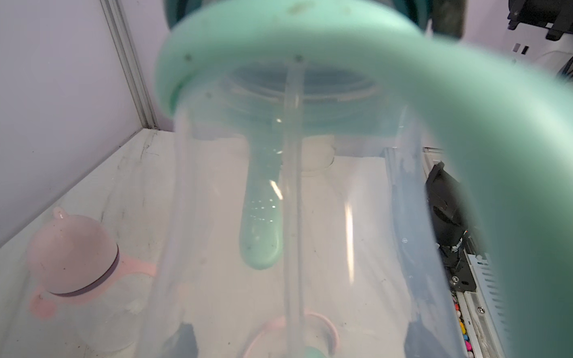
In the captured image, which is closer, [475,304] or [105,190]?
[475,304]

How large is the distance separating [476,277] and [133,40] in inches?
35.41

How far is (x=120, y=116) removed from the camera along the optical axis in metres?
0.758

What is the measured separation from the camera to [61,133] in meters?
0.606

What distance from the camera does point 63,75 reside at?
597mm

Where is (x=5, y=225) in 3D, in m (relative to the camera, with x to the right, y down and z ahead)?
(-0.503, 0.079, 0.527)

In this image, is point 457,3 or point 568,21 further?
point 568,21

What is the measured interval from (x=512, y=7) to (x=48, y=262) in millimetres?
534

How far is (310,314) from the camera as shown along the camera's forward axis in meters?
0.247

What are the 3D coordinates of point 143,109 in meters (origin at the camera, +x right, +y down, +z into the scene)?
(-0.409, -0.187, 0.819)

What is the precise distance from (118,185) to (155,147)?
14.9 centimetres

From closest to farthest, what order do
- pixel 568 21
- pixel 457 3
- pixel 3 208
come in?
1. pixel 457 3
2. pixel 568 21
3. pixel 3 208

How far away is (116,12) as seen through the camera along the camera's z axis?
2.202ft

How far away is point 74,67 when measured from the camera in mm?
619

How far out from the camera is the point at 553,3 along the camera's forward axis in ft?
0.839

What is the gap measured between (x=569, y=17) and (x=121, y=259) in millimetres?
526

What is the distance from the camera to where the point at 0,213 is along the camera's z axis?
0.516 m

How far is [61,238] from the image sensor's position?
27.0 cm

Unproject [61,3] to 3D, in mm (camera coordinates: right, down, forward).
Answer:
(-445, -326, 573)

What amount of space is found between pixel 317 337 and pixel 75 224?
0.254 meters

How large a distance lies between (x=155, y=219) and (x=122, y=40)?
0.455 m

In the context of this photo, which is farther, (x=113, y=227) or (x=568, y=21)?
(x=113, y=227)

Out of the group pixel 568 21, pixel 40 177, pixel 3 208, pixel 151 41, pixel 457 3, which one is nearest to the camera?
pixel 457 3
